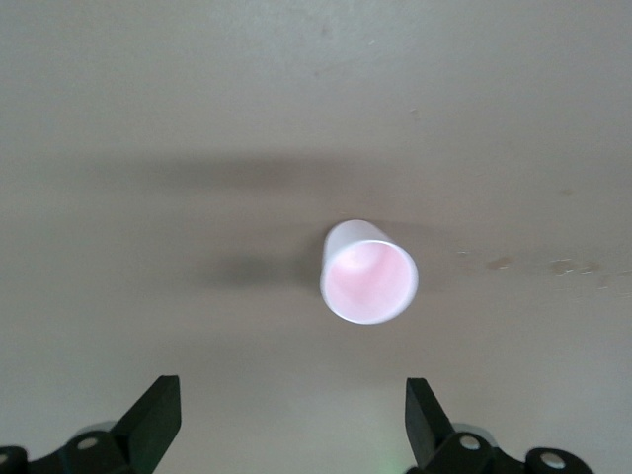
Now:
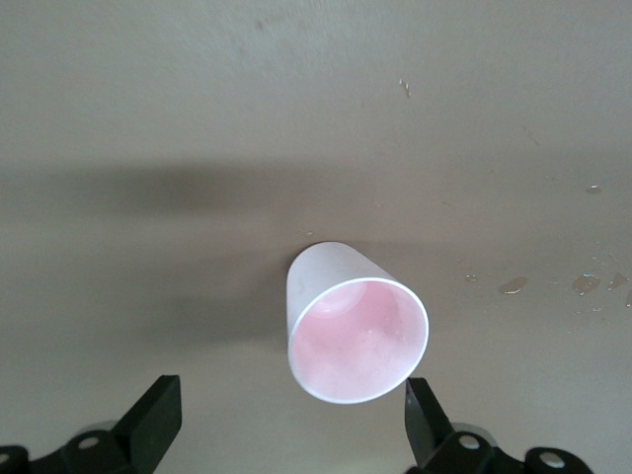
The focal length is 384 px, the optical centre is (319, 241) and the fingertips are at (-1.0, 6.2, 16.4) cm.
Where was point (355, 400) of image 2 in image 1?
[366, 322]
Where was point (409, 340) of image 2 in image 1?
[404, 287]
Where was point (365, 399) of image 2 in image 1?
[373, 322]
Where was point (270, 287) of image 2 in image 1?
[309, 252]
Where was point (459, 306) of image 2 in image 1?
[455, 276]
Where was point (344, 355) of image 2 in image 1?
[361, 297]
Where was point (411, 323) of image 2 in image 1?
[406, 275]
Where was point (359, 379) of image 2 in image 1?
[371, 311]
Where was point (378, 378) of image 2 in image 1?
[383, 311]
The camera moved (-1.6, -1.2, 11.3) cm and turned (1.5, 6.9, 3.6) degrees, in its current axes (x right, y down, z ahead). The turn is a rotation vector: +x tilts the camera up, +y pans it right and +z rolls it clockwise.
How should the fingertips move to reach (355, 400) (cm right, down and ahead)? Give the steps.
Match in image 1: (366, 322)
Lens distortion: small
With the camera's turn undone = (366, 322) rotated by (-1.5, -6.9, -3.6) degrees = (325, 330)
Parallax in y = 330 - 400 = -70 px
Pixels from centre = 330 - 241 = 89 px
Depth = (focal length * move down - pixels from centre * move ahead) / parallax = (384 * (-1.2) - 89 * 11.3) / (-70) = (-460.8 - 1005.7) / (-70) = -1466.5 / (-70) = 20.9 cm
Right of the camera = (x - centre x) * depth / focal length = (355 - 319) * 20.9 / 384 = 2.0 cm
Down from the camera = (y - centre y) * depth / focal length = (400 - 241) * 20.9 / 384 = 8.7 cm
From the fingertips = (right, down, depth) - fingertips = (2.0, 8.7, 20.9) - (-1.0, 6.2, 16.4) = (3.0, 2.5, 4.5) cm
Is that point where the fingertips would close? no
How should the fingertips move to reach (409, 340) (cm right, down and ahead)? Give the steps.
Match in image 1: (404, 287)
Lens distortion: small
With the camera's turn undone = (404, 287) rotated by (-1.5, -6.9, -3.6) degrees = (360, 292)
Parallax in x = 360 - 409 = -49 px
Pixels from centre = 360 - 319 = 41 px
Depth = (focal length * move right - pixels from centre * move ahead) / parallax = (384 * (-1.6) - 41 * 11.3) / (-49) = (-614.4 - 463.3) / (-49) = -1077.7 / (-49) = 22.0 cm
Right of the camera = (x - centre x) * depth / focal length = (409 - 319) * 22.0 / 384 = 5.2 cm
Down from the camera = (y - centre y) * depth / focal length = (340 - 241) * 22.0 / 384 = 5.7 cm
From the fingertips = (right, down, depth) - fingertips = (5.2, 5.7, 22.0) - (-1.0, 6.2, 16.4) = (6.2, -0.5, 5.6) cm
Is that point where the fingertips would close? no
